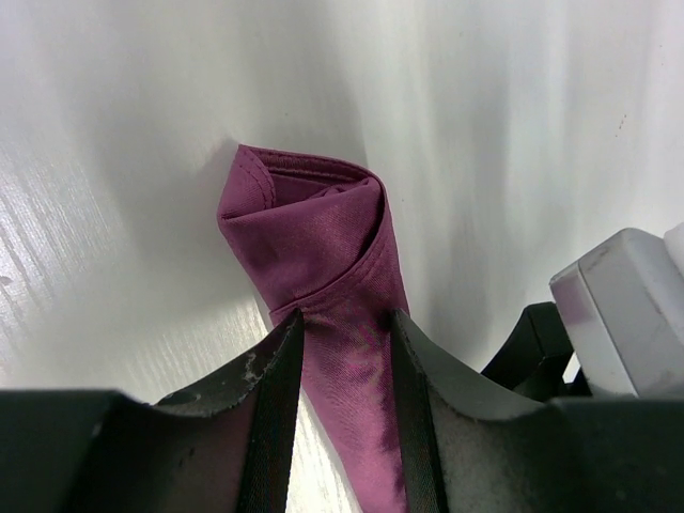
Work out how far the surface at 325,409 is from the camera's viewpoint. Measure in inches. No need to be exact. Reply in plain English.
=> The depth of the surface at 325,409 is 7 inches.
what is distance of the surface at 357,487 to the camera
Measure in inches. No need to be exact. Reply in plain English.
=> The surface at 357,487 has a depth from the camera of 8 inches.
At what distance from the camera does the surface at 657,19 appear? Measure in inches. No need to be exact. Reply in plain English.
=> The scene depth at the surface at 657,19 is 9 inches.
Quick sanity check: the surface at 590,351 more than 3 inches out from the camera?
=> Yes
